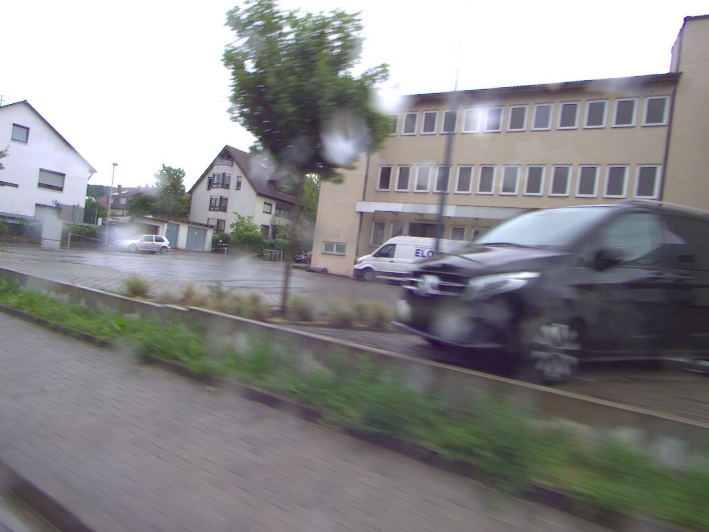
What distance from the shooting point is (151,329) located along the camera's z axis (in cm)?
559

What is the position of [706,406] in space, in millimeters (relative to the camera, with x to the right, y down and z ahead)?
(3119, 1203, 3985)

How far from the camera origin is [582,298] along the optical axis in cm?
406

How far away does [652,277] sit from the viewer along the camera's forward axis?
15.0 ft

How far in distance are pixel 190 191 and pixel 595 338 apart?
5918 centimetres

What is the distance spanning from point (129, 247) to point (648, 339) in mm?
32722

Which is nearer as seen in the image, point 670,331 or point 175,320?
point 670,331

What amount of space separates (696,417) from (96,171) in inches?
1647

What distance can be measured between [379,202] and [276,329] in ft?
75.5

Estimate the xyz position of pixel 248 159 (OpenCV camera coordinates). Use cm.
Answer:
(-191, -184, 784)

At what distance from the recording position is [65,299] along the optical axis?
7.15m

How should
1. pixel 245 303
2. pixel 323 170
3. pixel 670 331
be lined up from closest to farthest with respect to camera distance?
pixel 670 331 < pixel 245 303 < pixel 323 170

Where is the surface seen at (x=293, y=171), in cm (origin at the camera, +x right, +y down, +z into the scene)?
(-97, -143, 686)

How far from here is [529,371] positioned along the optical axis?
398 cm

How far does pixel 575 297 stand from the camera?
4.06m

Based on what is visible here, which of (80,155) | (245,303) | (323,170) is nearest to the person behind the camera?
(245,303)

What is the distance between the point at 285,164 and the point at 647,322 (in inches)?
193

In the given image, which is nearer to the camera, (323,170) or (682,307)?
(682,307)

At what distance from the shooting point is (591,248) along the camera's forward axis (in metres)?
4.35

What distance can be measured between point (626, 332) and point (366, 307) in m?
3.90

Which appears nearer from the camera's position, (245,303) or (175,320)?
(175,320)

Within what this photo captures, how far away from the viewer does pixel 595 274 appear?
429cm

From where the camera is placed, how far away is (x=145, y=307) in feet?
20.0
